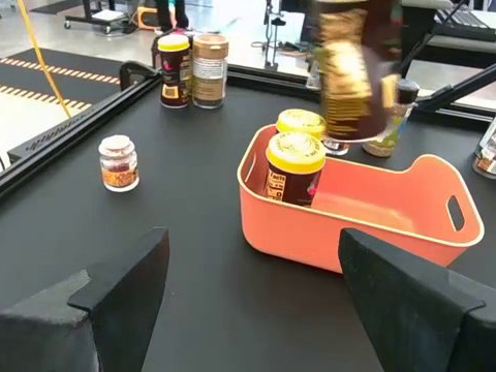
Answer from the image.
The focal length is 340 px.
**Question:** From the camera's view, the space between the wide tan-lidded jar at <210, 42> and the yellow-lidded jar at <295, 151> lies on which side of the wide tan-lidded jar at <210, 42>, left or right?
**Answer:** right

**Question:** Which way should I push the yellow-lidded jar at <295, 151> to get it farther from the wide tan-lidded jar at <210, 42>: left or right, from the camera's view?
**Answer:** right

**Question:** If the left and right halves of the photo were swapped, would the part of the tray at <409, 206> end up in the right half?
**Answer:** no

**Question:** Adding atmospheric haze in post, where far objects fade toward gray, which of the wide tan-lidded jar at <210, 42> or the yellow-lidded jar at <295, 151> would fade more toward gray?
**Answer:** the wide tan-lidded jar

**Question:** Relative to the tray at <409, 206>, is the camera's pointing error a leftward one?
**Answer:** yes

